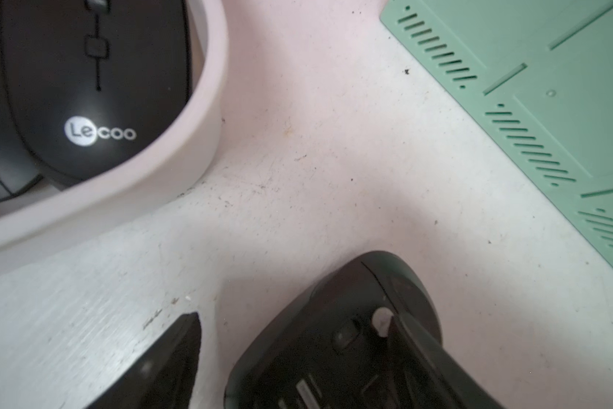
Operator: Report the horizontal and vertical correction that brings the gripper in line with the black mouse @ (95, 32).
Robot: You'd go 7.2 centimeters left and 9.5 centimeters up.
Operator: I need the approach-axis distance from the fingertips to the black mouse @ (95, 32).
Robot: About 3.6 centimeters along the axis.
